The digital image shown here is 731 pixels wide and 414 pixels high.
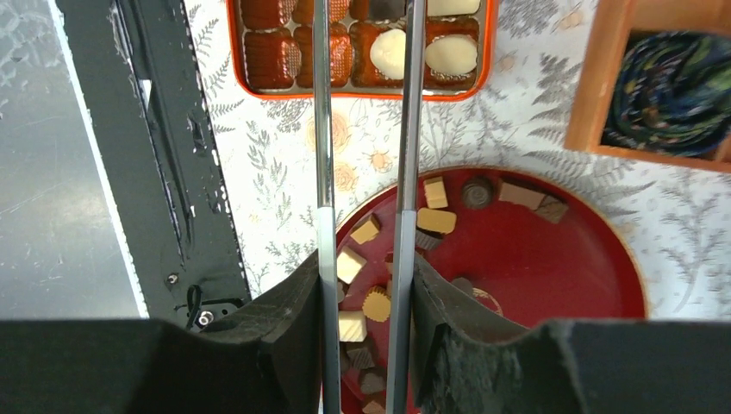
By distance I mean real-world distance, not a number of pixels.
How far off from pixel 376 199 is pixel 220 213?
158 millimetres

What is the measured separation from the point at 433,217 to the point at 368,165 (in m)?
0.075

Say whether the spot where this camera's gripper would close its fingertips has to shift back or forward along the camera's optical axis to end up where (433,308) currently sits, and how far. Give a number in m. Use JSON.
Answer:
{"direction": "back", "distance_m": 0.061}

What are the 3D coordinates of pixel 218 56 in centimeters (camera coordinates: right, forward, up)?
(-13.6, 33.4, 14.0)

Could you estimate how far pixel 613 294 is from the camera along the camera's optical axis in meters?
0.333

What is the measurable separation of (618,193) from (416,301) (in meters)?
0.292

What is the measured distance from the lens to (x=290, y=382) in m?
0.080

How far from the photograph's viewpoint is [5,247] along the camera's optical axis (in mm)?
401

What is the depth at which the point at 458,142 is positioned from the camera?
0.326 meters

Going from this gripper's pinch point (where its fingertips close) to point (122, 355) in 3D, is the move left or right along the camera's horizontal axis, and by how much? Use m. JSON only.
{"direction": "left", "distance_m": 0.021}

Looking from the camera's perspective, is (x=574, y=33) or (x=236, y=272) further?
(x=236, y=272)

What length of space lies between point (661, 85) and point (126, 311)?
51.8cm

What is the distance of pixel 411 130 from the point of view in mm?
112

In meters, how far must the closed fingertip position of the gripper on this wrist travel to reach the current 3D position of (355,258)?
0.195

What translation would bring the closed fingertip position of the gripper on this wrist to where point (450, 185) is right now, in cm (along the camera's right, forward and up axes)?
(7.2, 17.5, 4.0)

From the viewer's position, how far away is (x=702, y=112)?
24.2cm

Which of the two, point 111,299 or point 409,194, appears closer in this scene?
point 409,194

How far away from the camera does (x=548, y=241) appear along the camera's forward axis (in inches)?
12.97

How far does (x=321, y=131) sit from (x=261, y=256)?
0.284 metres

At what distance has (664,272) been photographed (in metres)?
0.328

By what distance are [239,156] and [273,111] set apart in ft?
0.179

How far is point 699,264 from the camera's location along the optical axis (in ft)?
1.061

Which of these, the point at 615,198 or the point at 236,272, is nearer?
the point at 615,198

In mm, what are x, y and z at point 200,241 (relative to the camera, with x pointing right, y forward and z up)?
(-170, 374, -30)

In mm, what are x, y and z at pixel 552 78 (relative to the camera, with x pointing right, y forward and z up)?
(151, 306, 109)

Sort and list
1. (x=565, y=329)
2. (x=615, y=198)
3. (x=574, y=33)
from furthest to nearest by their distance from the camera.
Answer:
(x=615, y=198)
(x=574, y=33)
(x=565, y=329)

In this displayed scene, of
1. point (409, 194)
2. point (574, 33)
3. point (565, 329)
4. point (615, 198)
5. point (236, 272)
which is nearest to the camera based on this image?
point (565, 329)
